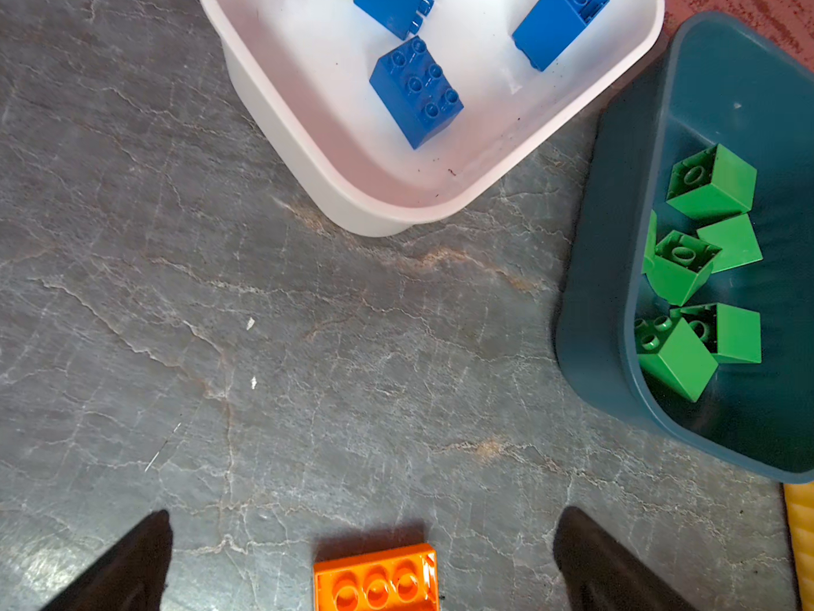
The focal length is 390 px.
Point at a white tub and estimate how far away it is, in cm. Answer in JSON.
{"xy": [304, 42], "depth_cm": 23.3}
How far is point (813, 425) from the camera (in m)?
0.229
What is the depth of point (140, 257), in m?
0.199
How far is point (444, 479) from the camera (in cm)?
22.6
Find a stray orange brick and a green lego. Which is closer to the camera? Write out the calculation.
Stray orange brick: pixel (377, 590), depth ≈ 20.1 cm
Green lego: pixel (712, 179), depth ≈ 26.3 cm
Depths: 20.1 < 26.3
Closer to the camera: stray orange brick
